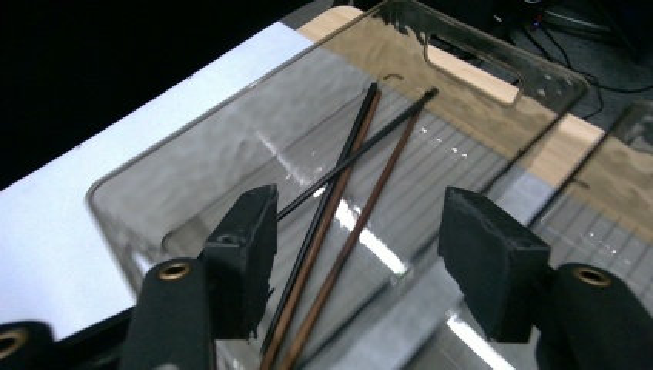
Which of these is closer to the viewer: the spot at column 452, row 310 or the spot at column 150, row 54? Answer: spot at column 452, row 310
Estimate the distance from the camera to the spot at column 433, row 327. In inches, please. Just the number. Answer: 7.9
How far does the spot at column 304, row 176 sit from the spot at column 318, row 153 (inches)? Just the number. Answer: 1.0
